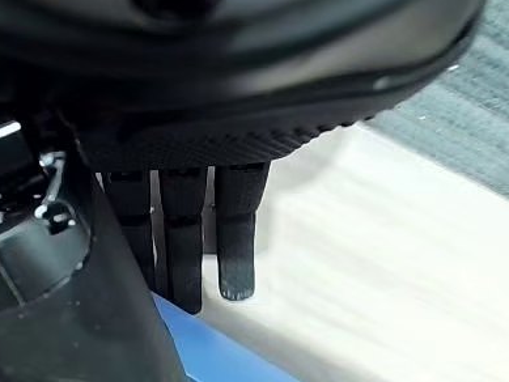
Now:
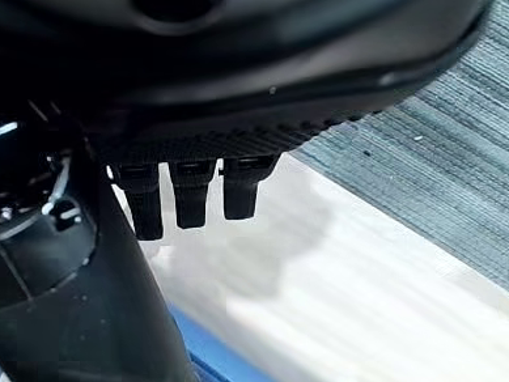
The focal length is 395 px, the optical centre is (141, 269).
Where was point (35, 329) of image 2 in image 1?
on the gripper
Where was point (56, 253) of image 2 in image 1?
moved
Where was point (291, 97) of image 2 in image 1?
on the gripper
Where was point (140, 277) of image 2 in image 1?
on the gripper
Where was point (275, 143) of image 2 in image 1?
on the gripper
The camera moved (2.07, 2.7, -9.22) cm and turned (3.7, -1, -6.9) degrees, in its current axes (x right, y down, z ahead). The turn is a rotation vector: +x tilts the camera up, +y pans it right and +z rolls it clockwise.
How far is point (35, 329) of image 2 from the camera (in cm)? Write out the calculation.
In image 1: it moves with the camera, so can't triangulate
Depth ~ 6.6 cm
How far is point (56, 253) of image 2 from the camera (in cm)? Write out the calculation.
In image 1: it moved, so can't triangulate
Depth ~ 6.1 cm
